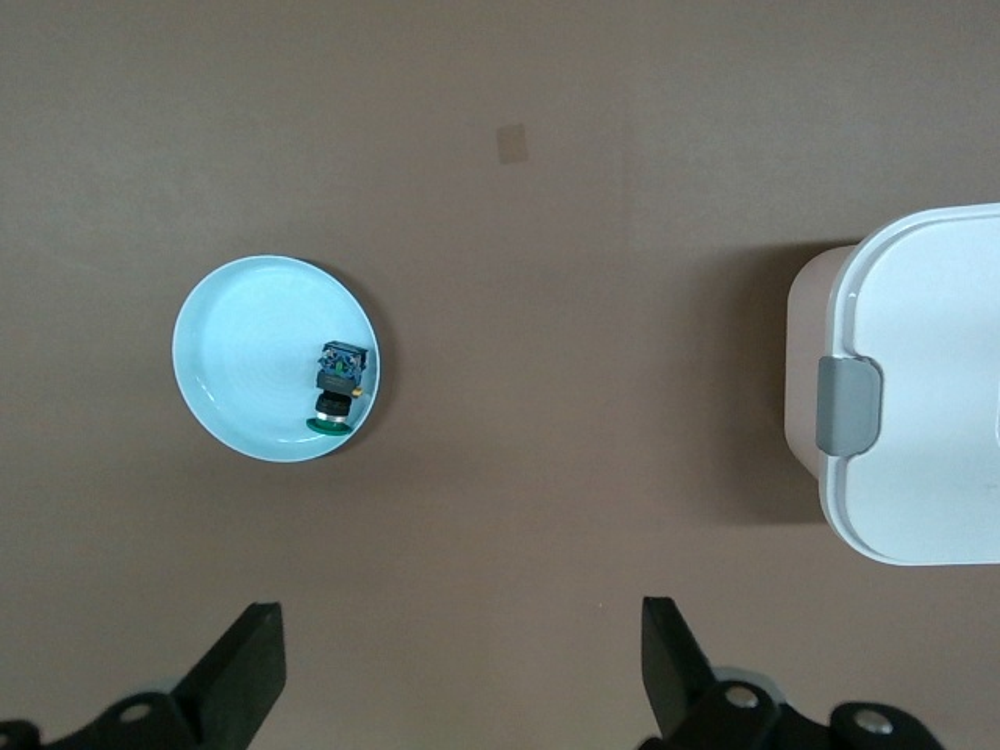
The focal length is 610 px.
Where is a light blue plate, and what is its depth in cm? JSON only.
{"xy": [255, 327], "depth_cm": 54.1}
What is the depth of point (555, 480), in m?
0.562
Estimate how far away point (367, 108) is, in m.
0.501
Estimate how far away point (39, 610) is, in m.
0.609
